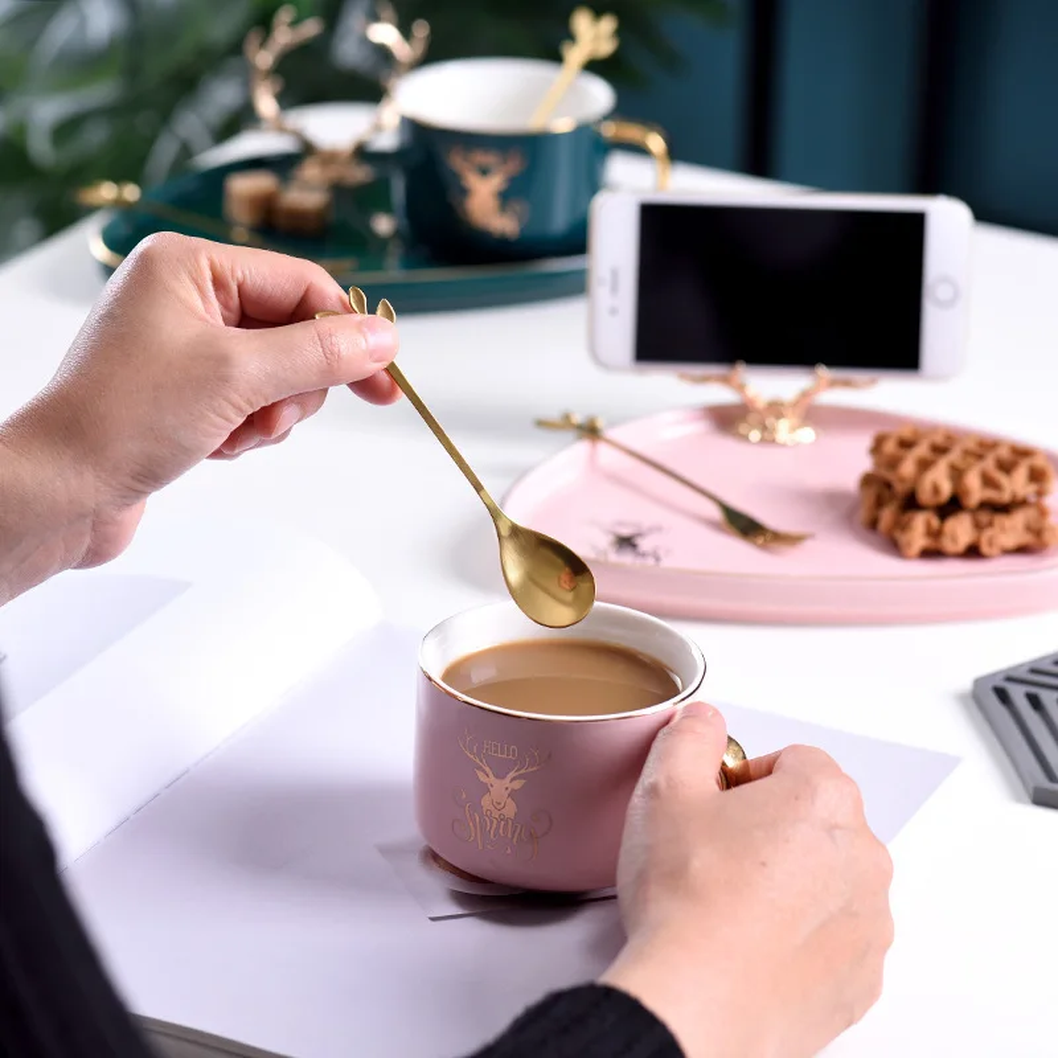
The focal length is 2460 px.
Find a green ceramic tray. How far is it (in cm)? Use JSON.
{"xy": [352, 249], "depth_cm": 108.4}
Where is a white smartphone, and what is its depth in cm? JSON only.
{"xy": [779, 281], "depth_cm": 91.6}
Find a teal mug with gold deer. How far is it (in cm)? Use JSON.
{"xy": [504, 159], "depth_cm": 103.0}
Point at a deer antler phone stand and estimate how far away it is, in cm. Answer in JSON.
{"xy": [778, 410], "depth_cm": 92.6}
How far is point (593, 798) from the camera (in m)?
0.669
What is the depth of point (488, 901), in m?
0.685
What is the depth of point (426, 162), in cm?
104.8
